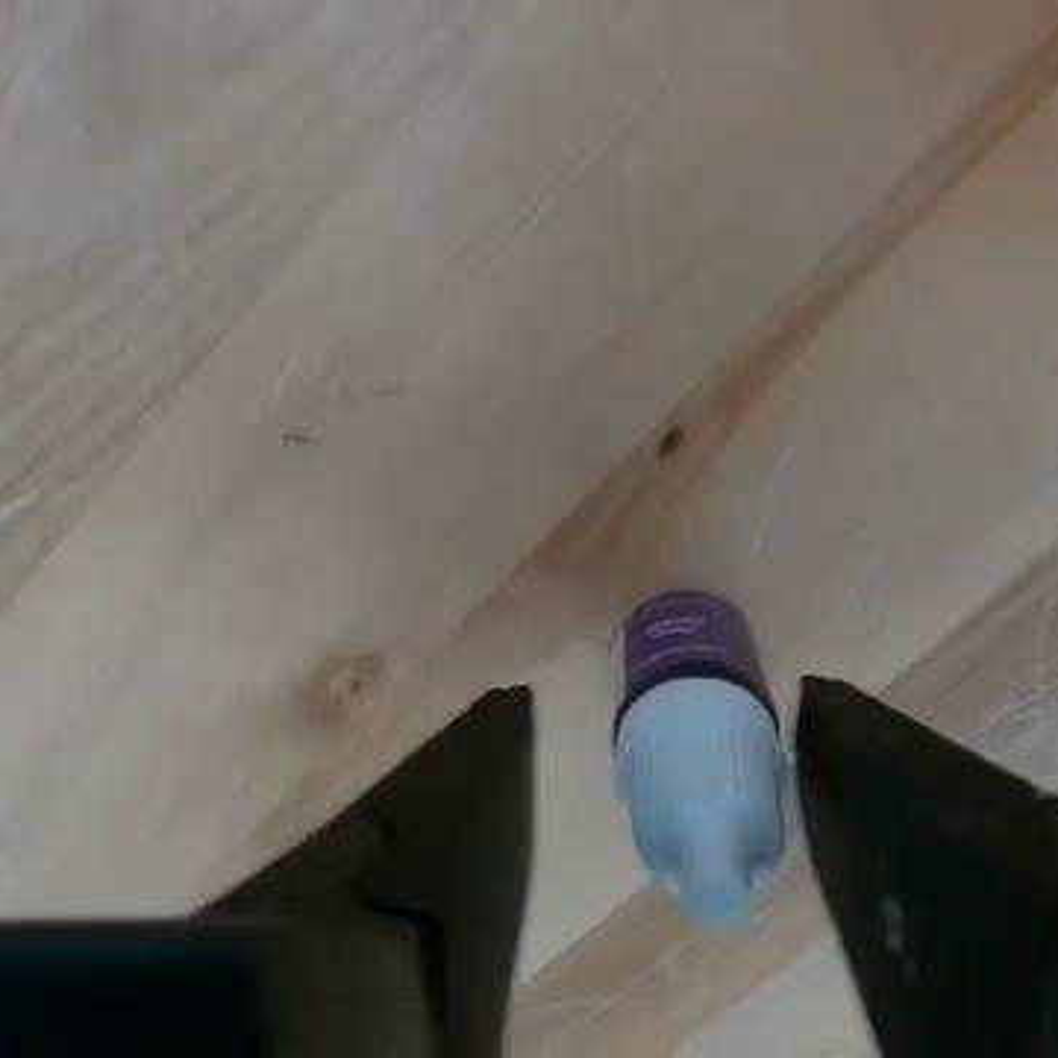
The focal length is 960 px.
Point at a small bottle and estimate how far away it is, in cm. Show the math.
Pixel: (695, 721)
Edge pixels: (618, 774), (780, 744)
Size in the image = sqrt((780 - 618)^2 + (774 - 744)^2) = 165 px
Real size: about 1.7 cm
Depth = focal length * real size / size in the image = 960 * 1.7 / 165 = 9.9 cm
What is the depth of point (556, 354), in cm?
11.6
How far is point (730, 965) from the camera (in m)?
0.15
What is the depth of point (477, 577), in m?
0.13
